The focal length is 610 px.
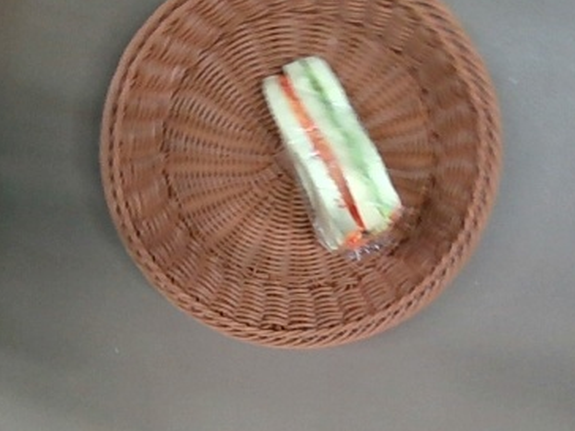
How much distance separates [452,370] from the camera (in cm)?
54.8

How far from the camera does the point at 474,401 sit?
0.554m

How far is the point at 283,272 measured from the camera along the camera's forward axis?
52.0 centimetres

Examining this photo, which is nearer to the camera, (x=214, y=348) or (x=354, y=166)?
(x=354, y=166)

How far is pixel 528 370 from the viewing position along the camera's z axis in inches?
21.46

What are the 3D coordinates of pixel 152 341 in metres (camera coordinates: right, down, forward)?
(-0.125, 0.117, 0.555)

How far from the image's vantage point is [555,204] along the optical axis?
51.2 cm

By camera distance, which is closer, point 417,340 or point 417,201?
point 417,201

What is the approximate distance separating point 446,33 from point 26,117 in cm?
34.0

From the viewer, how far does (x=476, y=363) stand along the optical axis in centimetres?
54.6

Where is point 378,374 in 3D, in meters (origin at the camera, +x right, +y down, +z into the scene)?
(0.083, 0.146, 0.552)

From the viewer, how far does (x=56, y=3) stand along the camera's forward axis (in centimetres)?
49.4

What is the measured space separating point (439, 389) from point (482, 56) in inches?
11.40

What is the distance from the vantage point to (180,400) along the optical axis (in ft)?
1.860

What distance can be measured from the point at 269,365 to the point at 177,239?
0.484ft

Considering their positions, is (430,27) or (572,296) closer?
(430,27)

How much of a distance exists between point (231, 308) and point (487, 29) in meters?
0.296

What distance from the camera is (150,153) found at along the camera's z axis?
49.5 centimetres

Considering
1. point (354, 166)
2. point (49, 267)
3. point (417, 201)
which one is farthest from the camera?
point (49, 267)

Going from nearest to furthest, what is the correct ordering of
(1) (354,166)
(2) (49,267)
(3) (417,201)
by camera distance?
(1) (354,166)
(3) (417,201)
(2) (49,267)

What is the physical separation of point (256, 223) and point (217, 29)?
0.154 metres

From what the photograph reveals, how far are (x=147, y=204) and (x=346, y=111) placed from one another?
175 mm

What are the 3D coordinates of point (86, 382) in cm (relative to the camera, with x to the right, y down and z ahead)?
(-19.2, 15.9, 56.7)
